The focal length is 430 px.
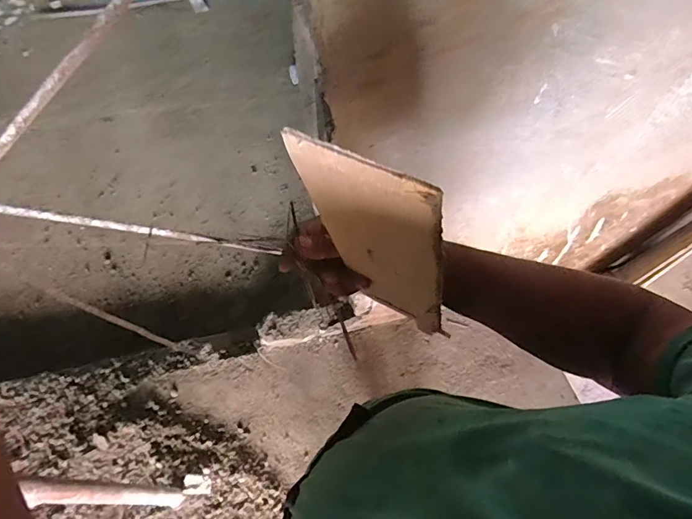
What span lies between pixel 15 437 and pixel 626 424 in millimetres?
1671

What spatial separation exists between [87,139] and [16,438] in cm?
130.3

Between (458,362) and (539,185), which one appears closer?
(539,185)

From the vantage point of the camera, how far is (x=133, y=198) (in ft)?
6.434

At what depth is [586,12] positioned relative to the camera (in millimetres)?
636

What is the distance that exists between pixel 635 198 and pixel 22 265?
2157 millimetres

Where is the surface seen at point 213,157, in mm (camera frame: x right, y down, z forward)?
(-612, -475, 2047)

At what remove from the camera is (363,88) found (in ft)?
2.256

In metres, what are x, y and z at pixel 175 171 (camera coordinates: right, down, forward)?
(-0.782, -0.405, 2.035)

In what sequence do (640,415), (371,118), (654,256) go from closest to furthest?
(640,415), (371,118), (654,256)

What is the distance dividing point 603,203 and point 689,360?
0.982 m

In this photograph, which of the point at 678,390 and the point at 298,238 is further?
the point at 298,238

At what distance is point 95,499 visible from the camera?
894 mm

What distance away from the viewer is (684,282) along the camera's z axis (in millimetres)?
1269

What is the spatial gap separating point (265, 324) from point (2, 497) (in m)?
1.222

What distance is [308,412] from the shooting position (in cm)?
134.6

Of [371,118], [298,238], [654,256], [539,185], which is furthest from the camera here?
[654,256]

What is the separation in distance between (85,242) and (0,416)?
27.54 inches

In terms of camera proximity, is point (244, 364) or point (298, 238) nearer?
point (298, 238)

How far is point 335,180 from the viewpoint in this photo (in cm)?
26.5

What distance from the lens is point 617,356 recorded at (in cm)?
39.8

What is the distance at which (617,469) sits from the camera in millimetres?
207

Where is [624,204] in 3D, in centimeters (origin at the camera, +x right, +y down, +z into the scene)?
(76.5, -15.2, 116.1)
